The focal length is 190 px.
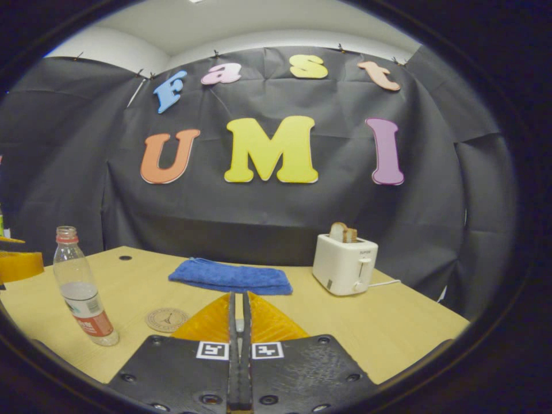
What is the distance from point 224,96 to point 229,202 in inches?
23.47

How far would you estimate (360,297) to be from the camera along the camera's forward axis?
40.6cm

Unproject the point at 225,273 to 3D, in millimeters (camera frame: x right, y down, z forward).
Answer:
(-146, 227, 504)

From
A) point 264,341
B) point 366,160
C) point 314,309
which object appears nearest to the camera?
point 264,341

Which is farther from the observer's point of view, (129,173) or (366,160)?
(129,173)

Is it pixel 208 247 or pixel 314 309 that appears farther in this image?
pixel 208 247

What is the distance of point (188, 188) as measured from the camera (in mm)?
677

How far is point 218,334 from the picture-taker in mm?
74

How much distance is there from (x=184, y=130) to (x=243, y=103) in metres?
0.311

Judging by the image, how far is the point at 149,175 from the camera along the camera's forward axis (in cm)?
69.2

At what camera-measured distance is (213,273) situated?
1.603ft

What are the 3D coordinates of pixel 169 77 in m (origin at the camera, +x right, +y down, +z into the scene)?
(-0.645, -1.009, 0.780)

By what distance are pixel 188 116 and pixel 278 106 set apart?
43.8 centimetres

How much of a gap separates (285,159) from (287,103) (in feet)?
0.995

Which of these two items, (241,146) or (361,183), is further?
(241,146)

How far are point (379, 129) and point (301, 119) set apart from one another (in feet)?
1.029

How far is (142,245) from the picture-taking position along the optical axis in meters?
0.683

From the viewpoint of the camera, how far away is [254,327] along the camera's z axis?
3.35 inches

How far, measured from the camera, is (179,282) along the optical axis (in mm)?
432

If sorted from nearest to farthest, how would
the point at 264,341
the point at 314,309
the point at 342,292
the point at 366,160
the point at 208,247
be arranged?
the point at 264,341 → the point at 314,309 → the point at 342,292 → the point at 366,160 → the point at 208,247

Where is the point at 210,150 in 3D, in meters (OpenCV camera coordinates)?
(-0.263, -0.269, 0.692)

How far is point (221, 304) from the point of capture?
11.2cm

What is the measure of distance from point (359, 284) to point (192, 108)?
1050mm
